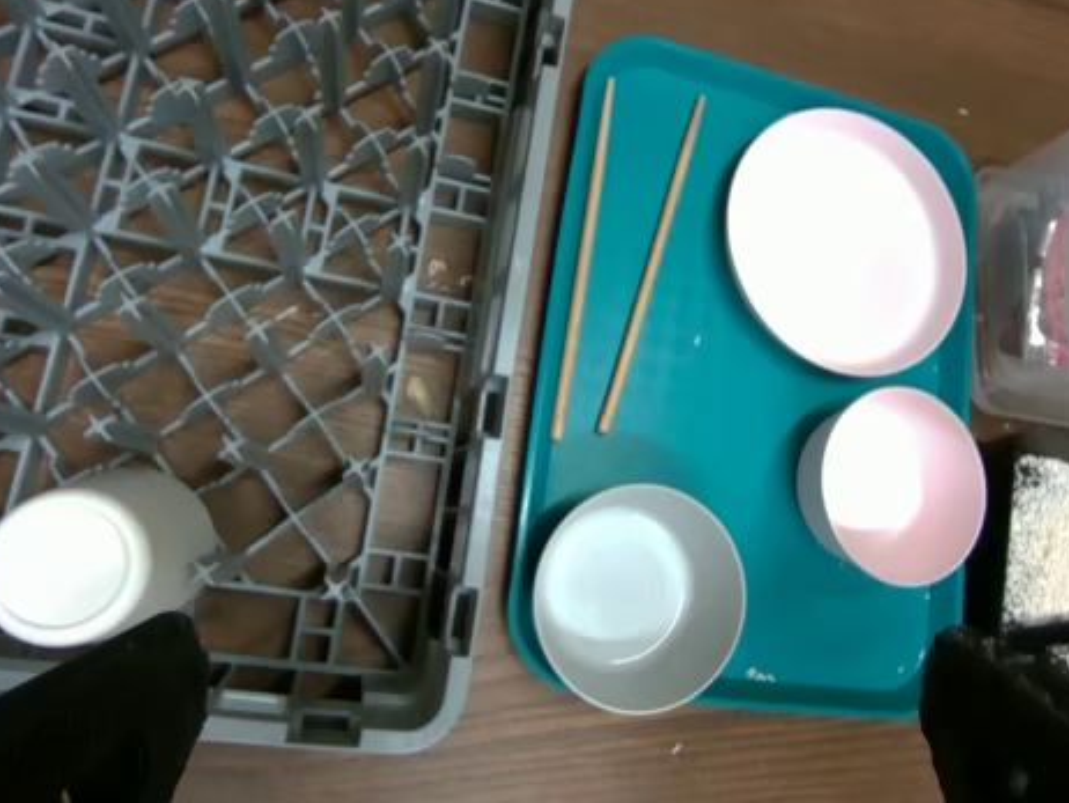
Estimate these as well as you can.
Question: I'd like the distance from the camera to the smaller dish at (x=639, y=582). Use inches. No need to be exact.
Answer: About 18 in.

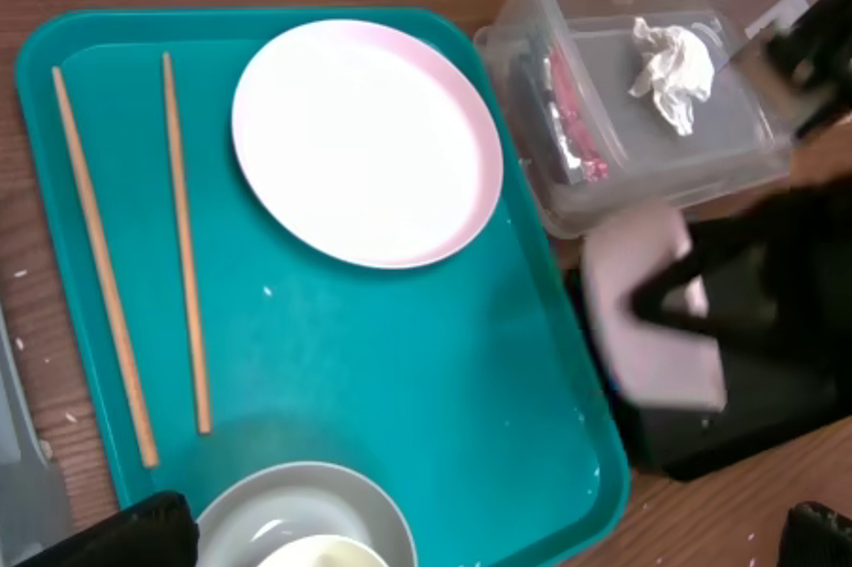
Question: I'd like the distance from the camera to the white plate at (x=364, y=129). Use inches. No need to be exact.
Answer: About 17 in.

